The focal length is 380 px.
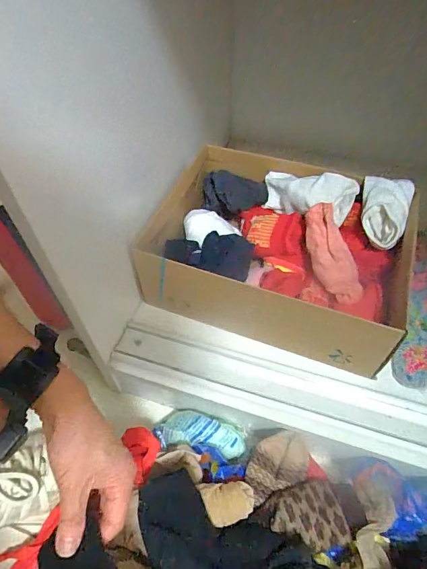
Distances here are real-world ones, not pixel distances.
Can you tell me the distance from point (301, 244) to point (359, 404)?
0.756ft

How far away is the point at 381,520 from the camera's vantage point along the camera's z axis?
389 millimetres

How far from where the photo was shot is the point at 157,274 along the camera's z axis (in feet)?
1.626

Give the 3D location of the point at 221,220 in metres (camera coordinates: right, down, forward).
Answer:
(0.013, -0.099, 0.577)

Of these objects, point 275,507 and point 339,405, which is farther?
point 339,405

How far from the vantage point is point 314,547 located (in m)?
0.395

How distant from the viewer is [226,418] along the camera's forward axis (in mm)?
521

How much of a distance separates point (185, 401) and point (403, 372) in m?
0.290

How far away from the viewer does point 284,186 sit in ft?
1.886

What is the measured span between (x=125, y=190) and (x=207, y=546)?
0.460 metres

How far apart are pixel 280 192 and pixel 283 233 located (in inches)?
3.16

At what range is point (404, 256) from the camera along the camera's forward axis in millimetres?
472

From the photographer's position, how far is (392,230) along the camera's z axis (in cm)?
51.3

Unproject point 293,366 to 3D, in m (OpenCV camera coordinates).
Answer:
(0.107, 0.109, 0.498)

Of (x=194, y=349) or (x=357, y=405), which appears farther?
(x=194, y=349)

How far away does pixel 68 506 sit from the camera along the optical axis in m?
0.312

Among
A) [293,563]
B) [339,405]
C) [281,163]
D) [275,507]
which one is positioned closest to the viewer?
[293,563]

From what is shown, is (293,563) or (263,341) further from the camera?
(263,341)

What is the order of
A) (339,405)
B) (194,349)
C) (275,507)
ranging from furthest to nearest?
(194,349) > (339,405) > (275,507)

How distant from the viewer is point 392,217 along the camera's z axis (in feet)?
1.658

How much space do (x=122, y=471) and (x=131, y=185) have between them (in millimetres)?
379

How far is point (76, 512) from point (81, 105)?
42.6 centimetres

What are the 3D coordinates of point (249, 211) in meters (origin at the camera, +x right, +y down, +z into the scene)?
(0.059, -0.119, 0.612)
